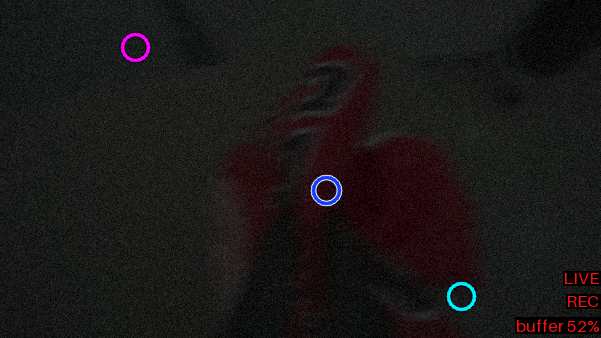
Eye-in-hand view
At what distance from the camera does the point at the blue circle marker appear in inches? 3.2 inches
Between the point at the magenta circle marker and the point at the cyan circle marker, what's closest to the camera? the point at the cyan circle marker
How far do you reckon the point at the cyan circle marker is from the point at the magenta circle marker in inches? 35.4 inches
